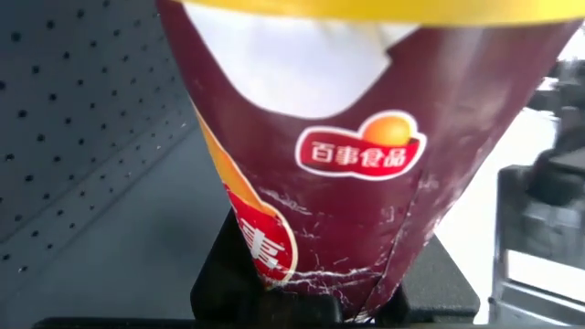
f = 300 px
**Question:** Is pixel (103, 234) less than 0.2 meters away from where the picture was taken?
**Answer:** no

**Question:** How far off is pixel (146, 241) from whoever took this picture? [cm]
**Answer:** 30.6 centimeters

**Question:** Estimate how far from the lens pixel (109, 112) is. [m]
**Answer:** 0.284 meters

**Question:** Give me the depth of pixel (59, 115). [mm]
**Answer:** 238 millimeters

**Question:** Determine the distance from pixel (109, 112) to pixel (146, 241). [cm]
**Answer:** 13.3 centimeters

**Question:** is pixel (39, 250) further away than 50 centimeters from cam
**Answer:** no

